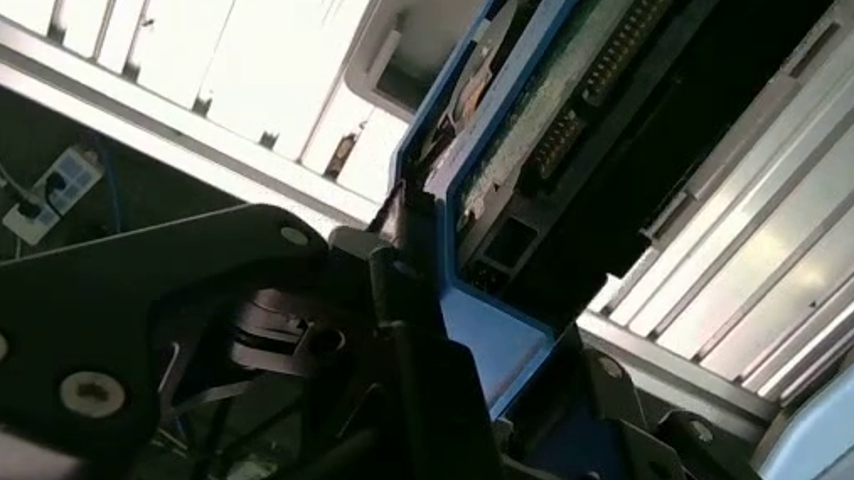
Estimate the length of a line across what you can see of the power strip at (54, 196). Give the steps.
Real size ≈ 7.4 cm
Edge pixels: (37, 180), (67, 209)
Size in the image = sqrt((67 - 37)^2 + (209 - 180)^2) = 42 px
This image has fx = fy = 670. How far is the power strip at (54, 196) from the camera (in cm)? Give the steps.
Distance = focal length * real size / size in the image = 670 * 7.4 / 42 = 118.0 cm
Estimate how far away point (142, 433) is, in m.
0.068
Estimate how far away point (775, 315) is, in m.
0.443
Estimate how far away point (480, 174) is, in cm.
14.4
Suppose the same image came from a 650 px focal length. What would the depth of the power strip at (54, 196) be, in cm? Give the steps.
Distance = focal length * real size / size in the image = 650 * 7.4 / 42 = 114.5 cm
